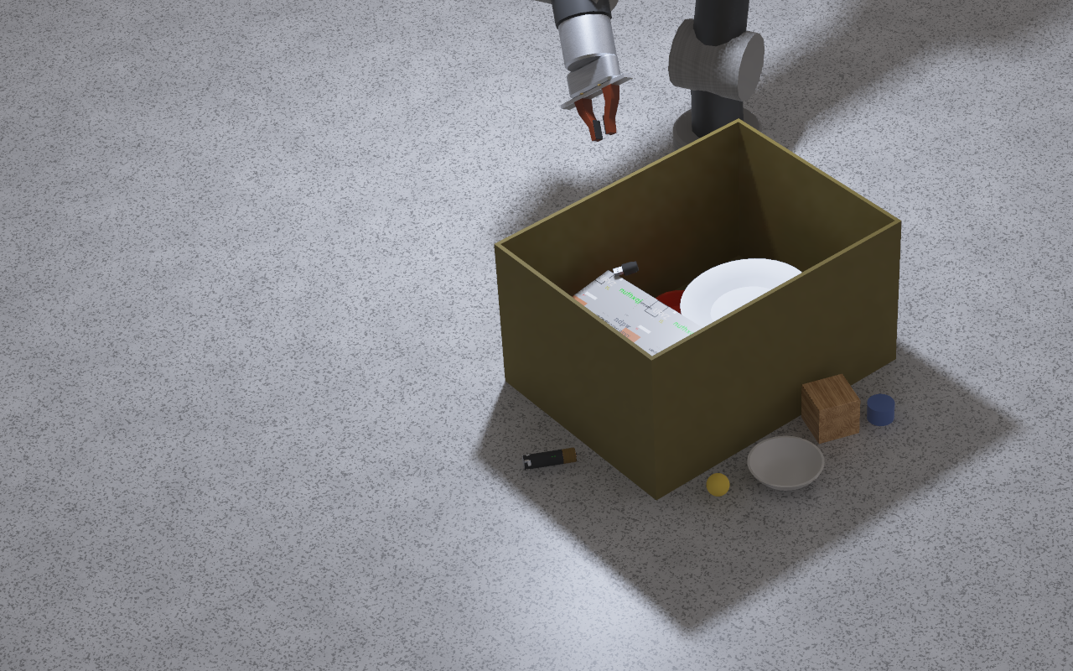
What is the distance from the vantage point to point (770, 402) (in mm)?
3204

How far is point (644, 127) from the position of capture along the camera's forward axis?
376.6 cm

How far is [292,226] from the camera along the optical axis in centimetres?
362.4

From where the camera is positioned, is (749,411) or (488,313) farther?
(488,313)

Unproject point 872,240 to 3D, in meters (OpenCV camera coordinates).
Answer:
(0.408, -0.116, 3.175)

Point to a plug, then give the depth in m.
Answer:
(626, 269), 3.276 m

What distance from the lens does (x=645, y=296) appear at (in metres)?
3.246

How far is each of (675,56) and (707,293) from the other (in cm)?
44.4

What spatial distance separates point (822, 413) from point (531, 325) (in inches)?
14.65

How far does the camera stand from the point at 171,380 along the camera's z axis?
133.03 inches

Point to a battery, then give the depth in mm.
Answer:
[549,458], 3198 mm

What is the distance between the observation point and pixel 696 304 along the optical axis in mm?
3286

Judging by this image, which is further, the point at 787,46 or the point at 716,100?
the point at 787,46

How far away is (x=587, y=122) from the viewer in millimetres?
3337

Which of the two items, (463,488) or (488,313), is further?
(488,313)

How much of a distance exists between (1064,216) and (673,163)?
58.4cm

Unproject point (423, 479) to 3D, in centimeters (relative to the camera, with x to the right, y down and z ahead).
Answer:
(-13.8, 17.7, 320.4)

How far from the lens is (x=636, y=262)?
3284 millimetres

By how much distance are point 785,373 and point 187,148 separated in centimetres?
105.3
